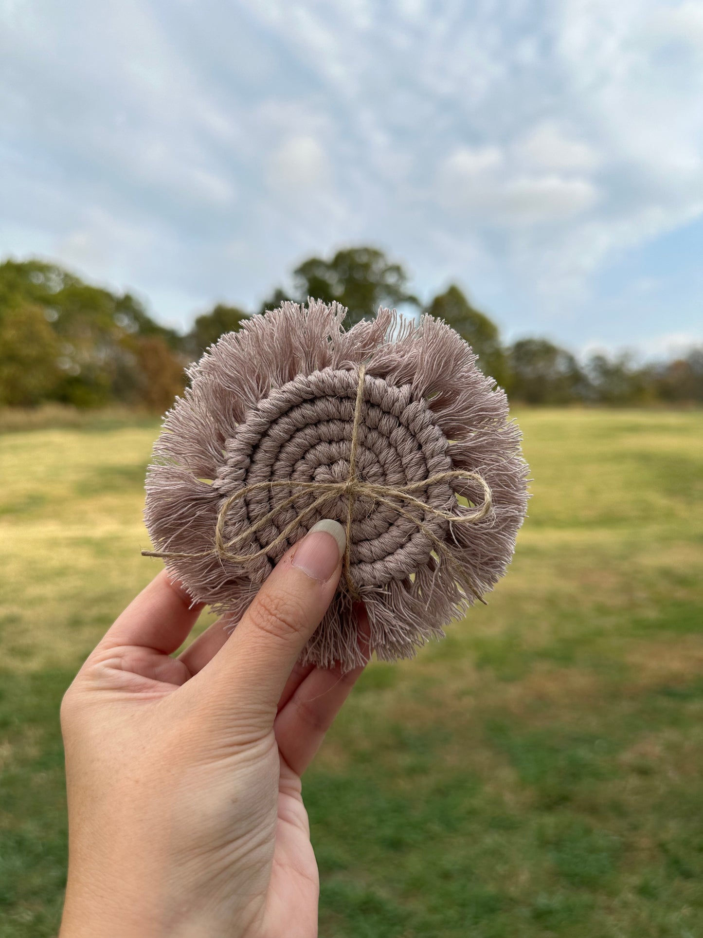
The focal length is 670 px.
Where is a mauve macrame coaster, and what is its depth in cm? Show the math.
Pixel: (314, 472)
Opposite edges: (159, 438), (525, 508)
Apparent size = sqrt((525 - 159)**2 + (508 - 438)**2) = 373 px
Real size ~ 11.7 cm
Depth = focal length * real size / apparent size = 670 * 11.7 / 373 = 21.0 cm
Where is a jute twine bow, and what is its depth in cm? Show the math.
Pixel: (335, 491)
Opposite edges: (141, 553), (487, 486)
Apparent size = sqrt((487 - 141)**2 + (553 - 486)**2) = 352 px
Real size ~ 10.6 cm
Depth = focal length * real size / apparent size = 670 * 10.6 / 352 = 20.2 cm
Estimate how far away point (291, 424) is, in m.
0.208
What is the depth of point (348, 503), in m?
0.207
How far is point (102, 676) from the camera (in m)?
0.241
